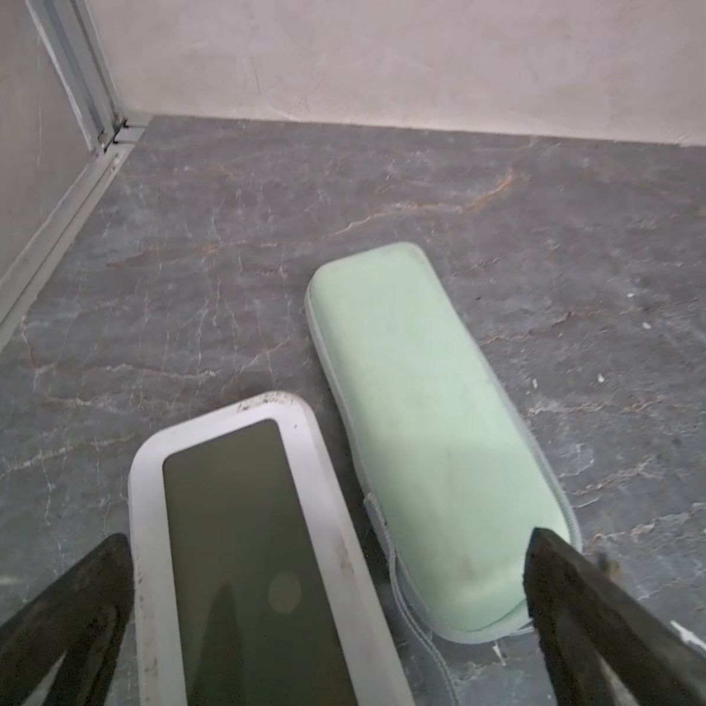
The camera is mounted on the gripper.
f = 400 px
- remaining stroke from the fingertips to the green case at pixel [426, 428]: 7.0cm
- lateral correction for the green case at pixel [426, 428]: Right
